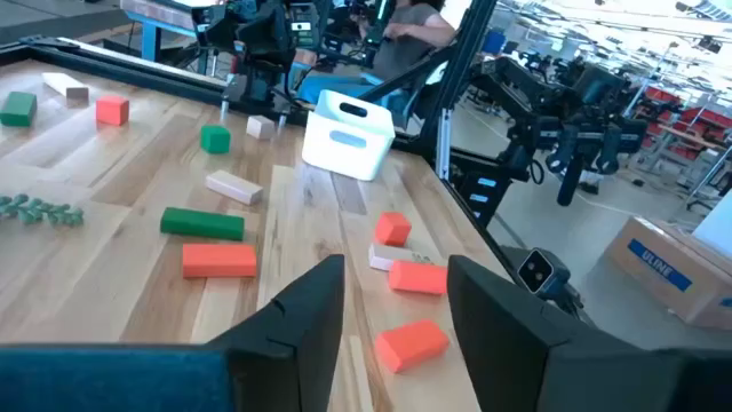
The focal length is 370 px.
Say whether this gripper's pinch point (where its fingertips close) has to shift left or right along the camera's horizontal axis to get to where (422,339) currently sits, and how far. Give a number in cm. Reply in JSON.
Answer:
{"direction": "right", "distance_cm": 3.6}

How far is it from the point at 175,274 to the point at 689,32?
466.0cm

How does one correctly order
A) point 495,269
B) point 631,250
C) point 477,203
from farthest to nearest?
point 631,250 → point 477,203 → point 495,269

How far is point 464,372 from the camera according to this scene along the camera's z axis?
1.037ft

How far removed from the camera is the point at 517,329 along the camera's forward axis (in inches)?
2.66

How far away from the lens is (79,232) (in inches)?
12.46

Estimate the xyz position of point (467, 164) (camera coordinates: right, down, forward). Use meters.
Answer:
(0.223, -0.102, 0.837)

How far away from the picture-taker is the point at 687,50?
3402mm

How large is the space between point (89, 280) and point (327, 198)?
0.945ft

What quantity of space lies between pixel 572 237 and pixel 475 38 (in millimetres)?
2677

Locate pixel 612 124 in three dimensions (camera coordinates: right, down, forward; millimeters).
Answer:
(465, -162, 699)

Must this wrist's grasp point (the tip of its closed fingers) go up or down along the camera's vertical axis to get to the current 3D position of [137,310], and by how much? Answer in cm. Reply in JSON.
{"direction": "down", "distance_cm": 5.5}

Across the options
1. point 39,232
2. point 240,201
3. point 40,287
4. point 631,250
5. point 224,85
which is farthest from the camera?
point 631,250

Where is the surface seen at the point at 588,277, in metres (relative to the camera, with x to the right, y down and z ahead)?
(1.454, 0.450, 2.429)

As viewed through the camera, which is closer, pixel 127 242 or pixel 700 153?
pixel 127 242

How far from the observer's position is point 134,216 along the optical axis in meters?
0.355

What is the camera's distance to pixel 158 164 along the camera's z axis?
451mm

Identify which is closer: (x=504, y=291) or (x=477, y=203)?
(x=504, y=291)

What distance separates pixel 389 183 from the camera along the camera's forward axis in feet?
2.041

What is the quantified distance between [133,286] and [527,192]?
3.669 meters

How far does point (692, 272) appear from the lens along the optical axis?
7.738ft

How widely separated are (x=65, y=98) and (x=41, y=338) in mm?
432

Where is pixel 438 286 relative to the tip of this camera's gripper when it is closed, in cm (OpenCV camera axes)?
(6.4, 6.2, 27.9)

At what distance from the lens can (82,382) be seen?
0.035 m

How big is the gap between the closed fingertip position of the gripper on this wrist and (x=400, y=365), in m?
0.211

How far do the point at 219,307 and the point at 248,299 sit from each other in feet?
0.082

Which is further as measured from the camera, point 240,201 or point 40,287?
point 240,201
